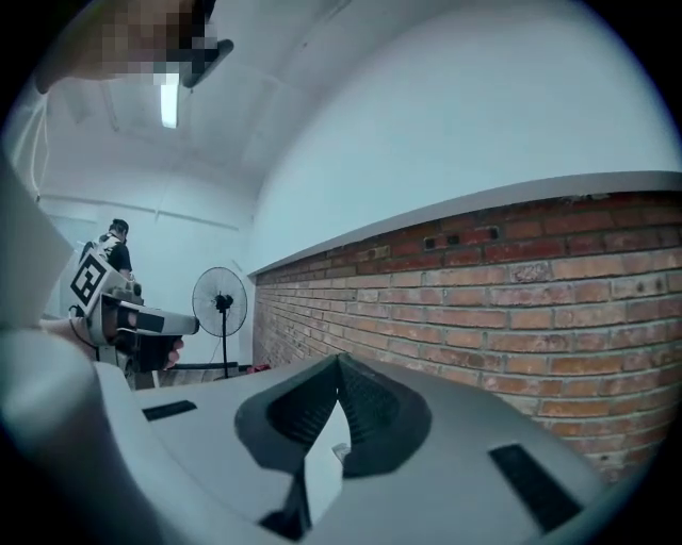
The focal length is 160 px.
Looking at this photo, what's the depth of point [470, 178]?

278 millimetres or so.

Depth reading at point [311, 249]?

That's 807 millimetres.

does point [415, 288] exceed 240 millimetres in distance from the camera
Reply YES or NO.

YES.

